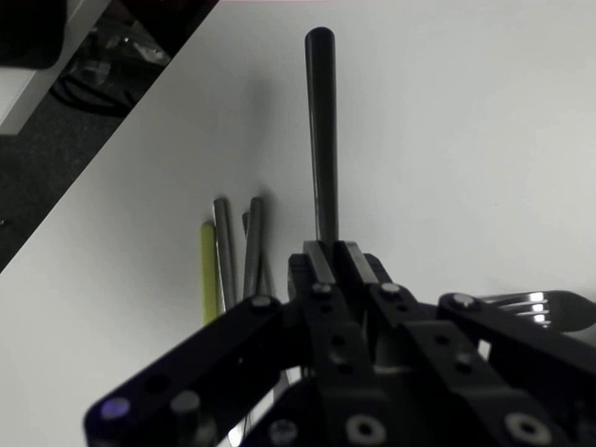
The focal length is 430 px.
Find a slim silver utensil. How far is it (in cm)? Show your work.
Location: (323, 136)
Edges: (319, 27), (328, 244)
Apparent size = sqrt((328 - 319)^2 + (244 - 27)^2) = 217 px
Real size ≈ 8.7 cm
Distance = focal length * real size / apparent size = 430 * 8.7 / 217 = 17.2 cm
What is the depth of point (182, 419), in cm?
8.4
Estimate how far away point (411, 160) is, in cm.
26.8
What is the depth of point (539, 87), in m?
0.237
